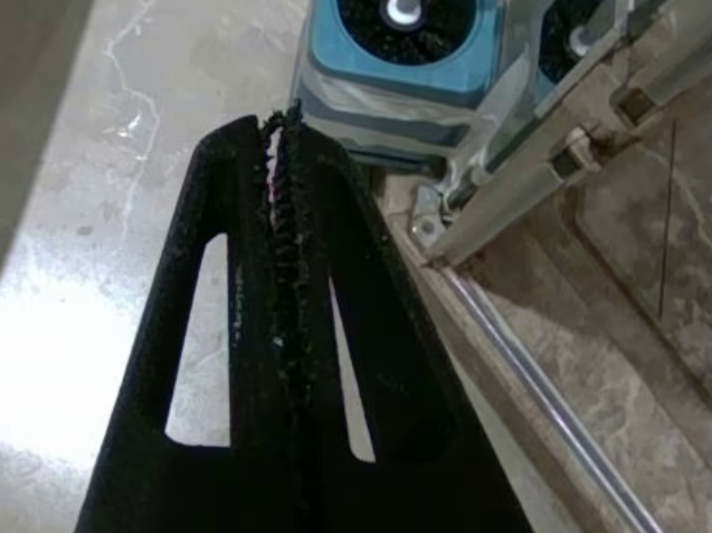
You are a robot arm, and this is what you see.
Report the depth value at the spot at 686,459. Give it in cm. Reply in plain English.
Looking through the camera, the spot at 686,459 is about 66.7 centimeters away.
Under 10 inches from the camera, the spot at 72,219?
No.
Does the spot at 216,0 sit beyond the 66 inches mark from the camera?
No.
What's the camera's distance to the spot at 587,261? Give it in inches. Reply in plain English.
The range from the camera to the spot at 587,261 is 28.0 inches.
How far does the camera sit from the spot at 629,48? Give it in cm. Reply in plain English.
The depth of the spot at 629,48 is 38.6 centimeters.
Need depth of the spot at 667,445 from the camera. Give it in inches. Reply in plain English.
Seen from the camera, the spot at 667,445 lies at a depth of 26.3 inches.
